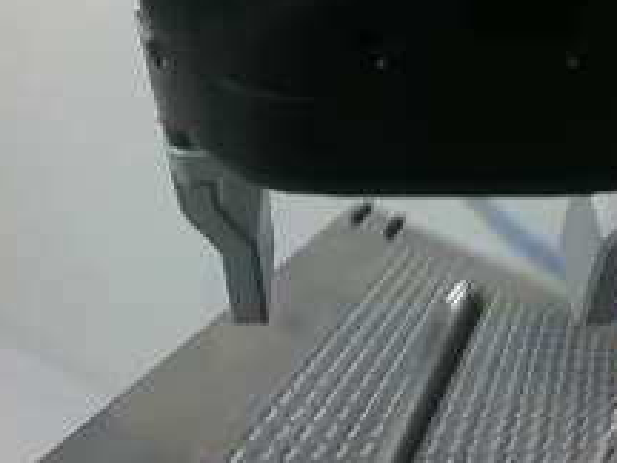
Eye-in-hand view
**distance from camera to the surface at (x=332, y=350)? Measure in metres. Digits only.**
0.51

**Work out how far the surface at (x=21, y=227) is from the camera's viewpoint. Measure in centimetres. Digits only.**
147

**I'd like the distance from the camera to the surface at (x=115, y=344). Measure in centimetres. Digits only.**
147

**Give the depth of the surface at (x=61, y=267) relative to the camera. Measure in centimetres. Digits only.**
147

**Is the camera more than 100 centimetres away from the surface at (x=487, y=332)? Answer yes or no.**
No

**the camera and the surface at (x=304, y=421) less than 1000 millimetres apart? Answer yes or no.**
Yes

